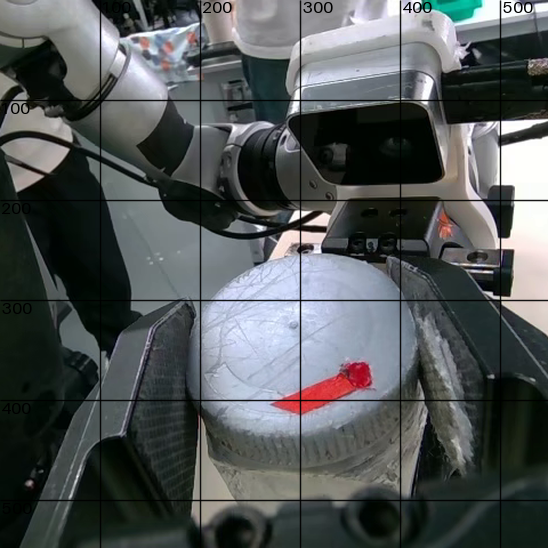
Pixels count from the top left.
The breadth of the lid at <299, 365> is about 41 millimeters.
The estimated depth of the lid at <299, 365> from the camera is 79 millimeters.
